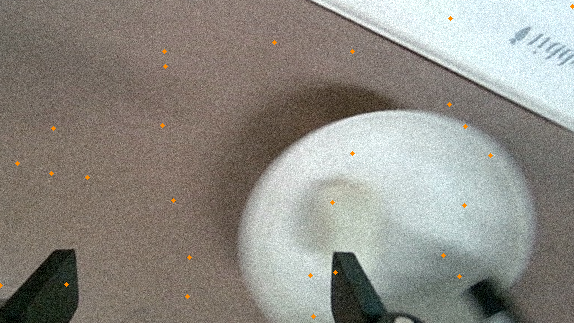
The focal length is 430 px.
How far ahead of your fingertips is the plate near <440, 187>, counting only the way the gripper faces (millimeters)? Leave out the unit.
195

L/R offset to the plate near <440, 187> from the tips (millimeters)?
185 to the right

